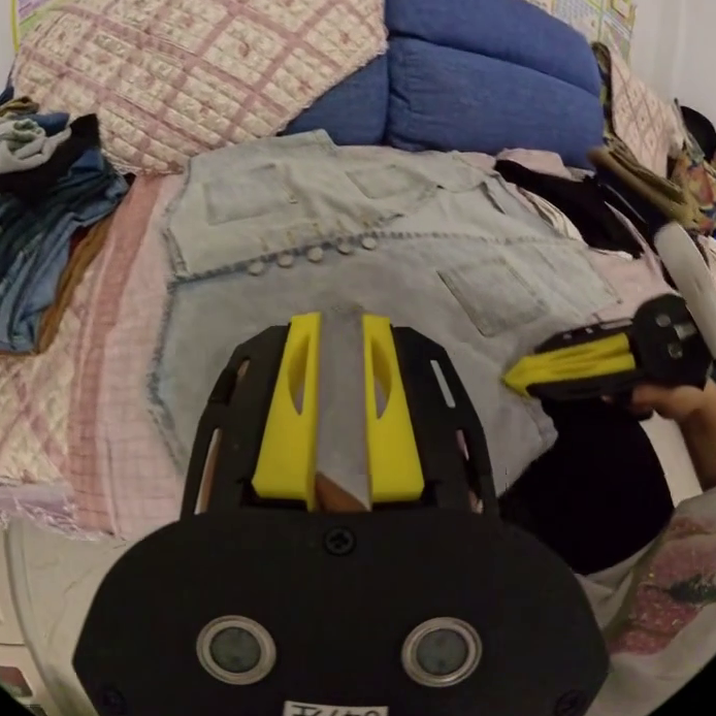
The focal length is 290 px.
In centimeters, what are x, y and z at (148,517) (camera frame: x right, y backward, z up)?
(-29.5, -32.0, -24.1)

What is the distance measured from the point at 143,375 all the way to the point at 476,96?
1422 millimetres

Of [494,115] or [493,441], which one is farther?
[494,115]

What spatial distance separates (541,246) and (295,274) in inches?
25.12

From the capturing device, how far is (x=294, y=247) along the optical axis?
1.914ft

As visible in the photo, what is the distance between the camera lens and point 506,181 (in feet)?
3.013

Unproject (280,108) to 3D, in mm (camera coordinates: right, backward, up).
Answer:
(-248, -690, 793)

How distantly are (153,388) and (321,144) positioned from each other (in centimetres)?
90.4

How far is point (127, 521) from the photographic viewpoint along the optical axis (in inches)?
12.13

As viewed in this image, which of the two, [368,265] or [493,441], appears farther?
[368,265]

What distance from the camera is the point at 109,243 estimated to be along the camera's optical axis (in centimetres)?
56.6

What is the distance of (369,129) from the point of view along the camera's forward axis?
89.0 centimetres

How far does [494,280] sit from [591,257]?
1.445 ft

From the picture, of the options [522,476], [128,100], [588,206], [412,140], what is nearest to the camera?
[522,476]

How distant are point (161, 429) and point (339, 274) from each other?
0.417m

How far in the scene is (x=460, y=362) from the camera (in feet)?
1.561

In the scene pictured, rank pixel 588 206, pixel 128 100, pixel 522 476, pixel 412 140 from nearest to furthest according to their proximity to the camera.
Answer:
1. pixel 522 476
2. pixel 128 100
3. pixel 588 206
4. pixel 412 140

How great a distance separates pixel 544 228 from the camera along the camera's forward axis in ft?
2.363

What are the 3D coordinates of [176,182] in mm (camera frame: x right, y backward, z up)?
(-594, -718, 558)

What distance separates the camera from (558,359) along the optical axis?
41.9 centimetres

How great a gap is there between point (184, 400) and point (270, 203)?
54.8cm

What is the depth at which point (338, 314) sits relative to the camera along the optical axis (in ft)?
1.607

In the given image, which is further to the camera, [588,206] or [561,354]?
[588,206]
